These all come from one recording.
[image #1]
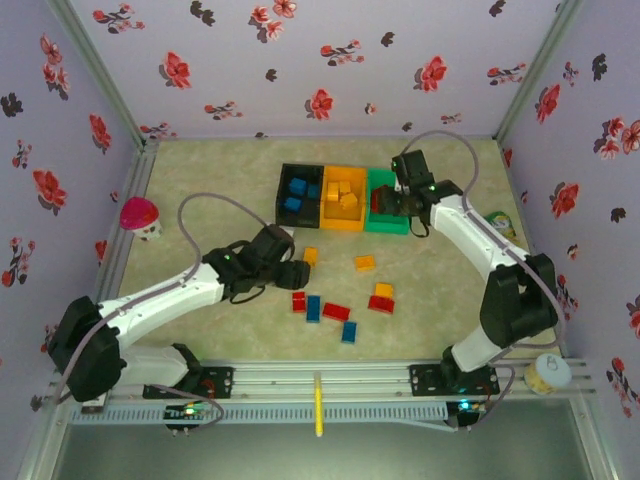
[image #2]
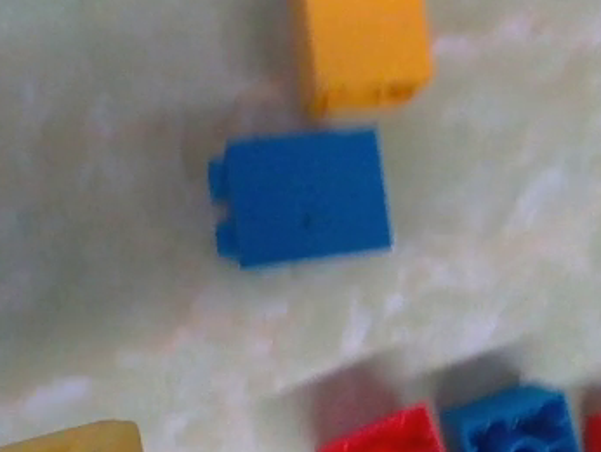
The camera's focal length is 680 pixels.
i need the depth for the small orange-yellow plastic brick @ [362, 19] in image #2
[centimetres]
About 18 cm.

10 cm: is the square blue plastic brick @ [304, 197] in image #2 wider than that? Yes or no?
No.

